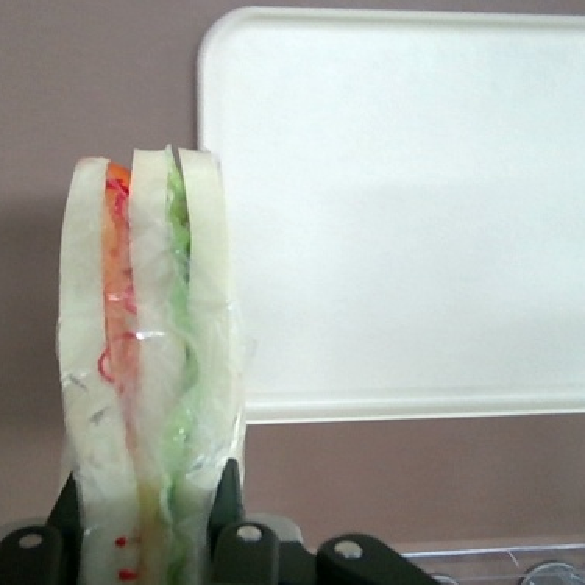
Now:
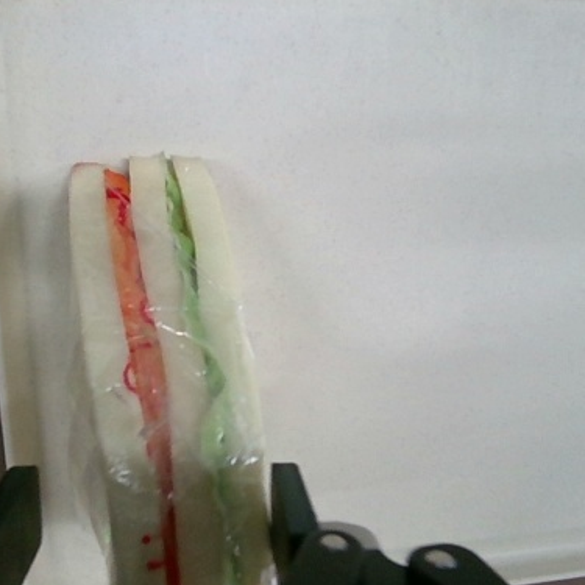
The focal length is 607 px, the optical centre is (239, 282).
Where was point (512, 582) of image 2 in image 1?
[508, 413]
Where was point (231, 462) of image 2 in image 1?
moved
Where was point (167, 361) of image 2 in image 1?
moved
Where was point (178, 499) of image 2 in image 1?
moved
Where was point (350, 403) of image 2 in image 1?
[405, 284]
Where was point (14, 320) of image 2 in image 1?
hidden
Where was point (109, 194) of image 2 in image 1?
moved
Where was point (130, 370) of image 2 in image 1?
moved
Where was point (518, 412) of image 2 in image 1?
[514, 297]
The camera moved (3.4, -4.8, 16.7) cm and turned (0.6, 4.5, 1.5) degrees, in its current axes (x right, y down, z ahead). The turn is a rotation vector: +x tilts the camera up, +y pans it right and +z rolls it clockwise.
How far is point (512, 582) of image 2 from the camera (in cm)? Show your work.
In image 1: (508, 413)
Lens distortion: small
With the camera's turn undone = (508, 413) rotated by (-0.6, -4.5, -1.5) degrees = (457, 409)
Shift in y = 409 - 582 = -173 px
Pixels from centre = 409 - 282 = 127 px
Depth = (focal length * move down - pixels from centre * move ahead) / shift = (607 * (-4.8) - 127 * 16.7) / (-173) = (-2913.6 - 2120.9) / (-173) = -5034.5 / (-173) = 29.1 cm
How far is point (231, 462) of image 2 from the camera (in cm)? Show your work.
In image 1: it moved, so can't triangulate
Estimated depth ≈ 14.0 cm
